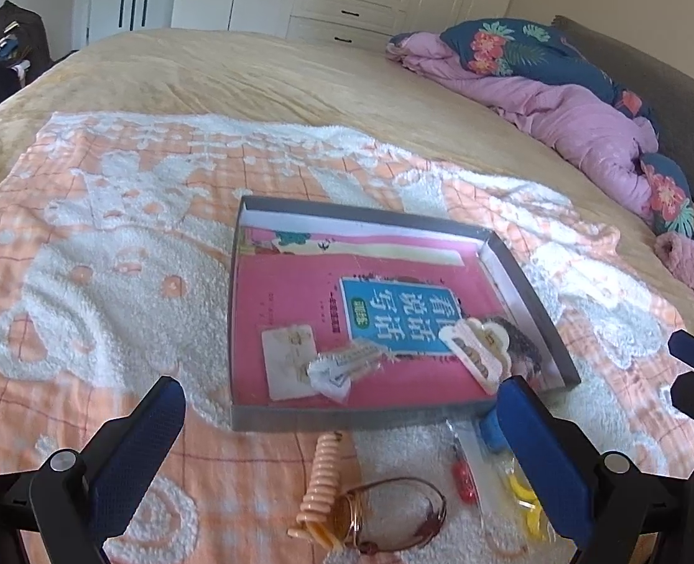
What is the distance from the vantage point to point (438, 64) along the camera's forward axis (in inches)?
53.30

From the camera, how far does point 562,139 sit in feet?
3.448

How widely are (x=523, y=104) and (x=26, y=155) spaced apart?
4.633 feet

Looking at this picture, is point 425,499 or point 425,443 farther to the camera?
point 425,443

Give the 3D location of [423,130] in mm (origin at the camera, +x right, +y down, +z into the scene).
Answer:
(173, -340, 807)

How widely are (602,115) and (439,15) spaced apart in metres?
1.898

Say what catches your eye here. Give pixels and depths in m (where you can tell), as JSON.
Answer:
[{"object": "bracelet watch", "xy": [389, 511]}, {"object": "white earring card", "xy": [286, 359], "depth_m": 0.275}, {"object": "peach coil tie", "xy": [318, 488]}, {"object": "grey shallow box", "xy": [532, 296], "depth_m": 0.380}, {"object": "clear jewelry bag", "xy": [345, 366]}, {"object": "orange-and-white blanket", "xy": [90, 278], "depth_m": 0.281}]

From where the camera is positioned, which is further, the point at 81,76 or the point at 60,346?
the point at 81,76

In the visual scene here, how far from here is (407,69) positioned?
4.811 feet

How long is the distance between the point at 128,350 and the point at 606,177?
1222 millimetres

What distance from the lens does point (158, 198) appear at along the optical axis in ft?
1.234

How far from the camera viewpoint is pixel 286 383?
0.260 m

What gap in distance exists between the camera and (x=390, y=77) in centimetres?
120.5

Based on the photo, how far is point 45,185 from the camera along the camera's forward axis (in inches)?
13.37

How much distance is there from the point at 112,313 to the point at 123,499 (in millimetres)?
239

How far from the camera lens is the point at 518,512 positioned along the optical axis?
0.226 meters

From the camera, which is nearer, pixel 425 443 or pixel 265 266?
pixel 425 443

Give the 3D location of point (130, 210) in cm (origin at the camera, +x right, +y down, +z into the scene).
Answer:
(-22.9, -7.6, 35.6)
